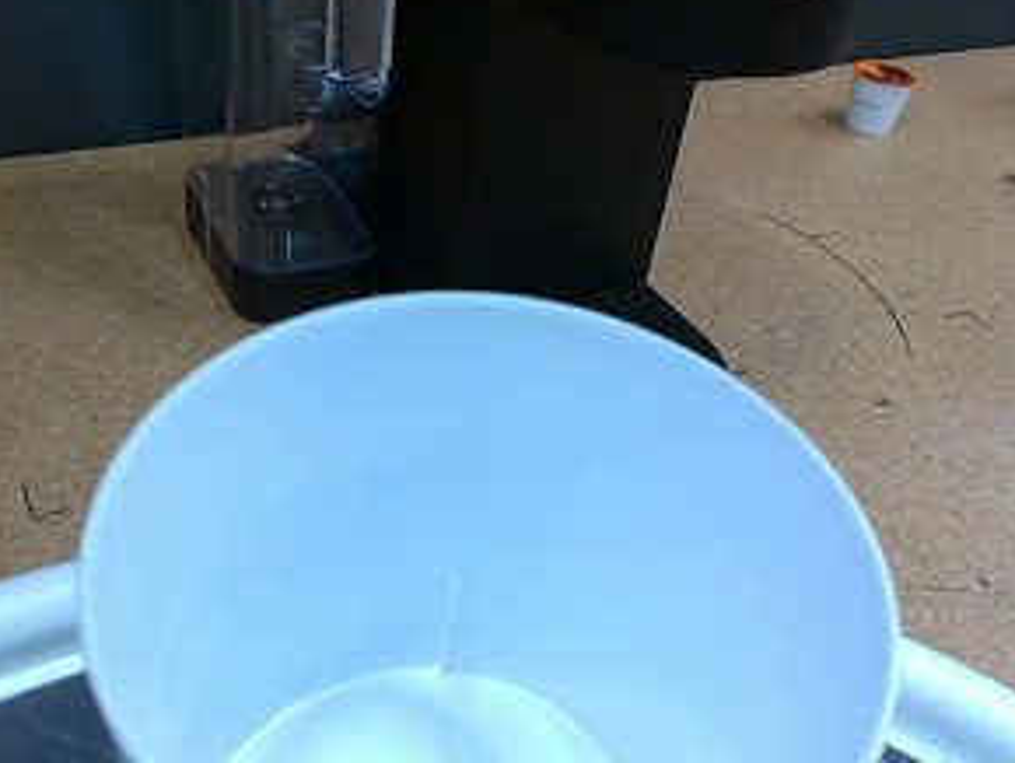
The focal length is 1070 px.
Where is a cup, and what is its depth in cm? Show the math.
Location: (883, 85)
Edges: (874, 130), (887, 65)
Apparent span = √((887 − 874)² + (130 − 65)²) = 66 px
Real span ≈ 5.2 cm
Depth = focal length × real span / apparent span = 1070 × 5.2 / 66 = 84.3 cm
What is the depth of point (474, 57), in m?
0.44
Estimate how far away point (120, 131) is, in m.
0.68
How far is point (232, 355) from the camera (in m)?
0.11
